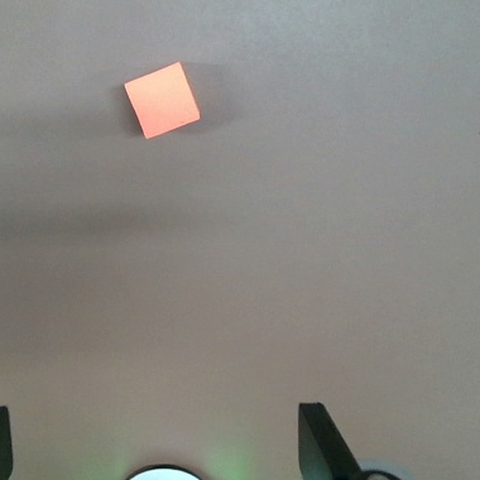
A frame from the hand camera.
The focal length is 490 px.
To center the gripper's aim on the orange block at 161,95, which vertical direction in the camera picture?
=> Up, in the camera frame.
